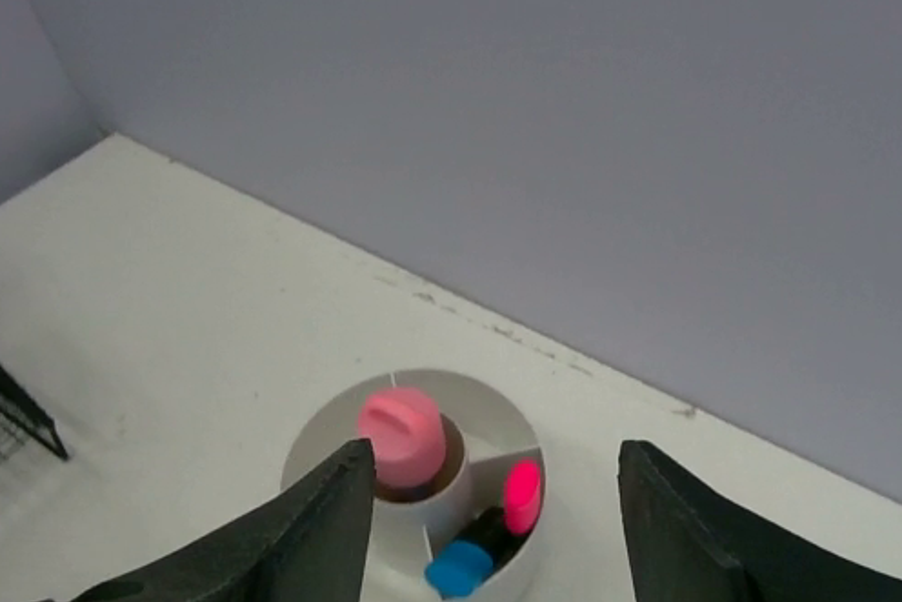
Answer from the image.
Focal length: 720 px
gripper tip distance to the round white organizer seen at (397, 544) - 24.9 centimeters
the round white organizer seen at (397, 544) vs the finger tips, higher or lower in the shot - lower
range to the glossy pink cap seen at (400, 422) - 33.5 centimeters
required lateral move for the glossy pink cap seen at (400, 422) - left
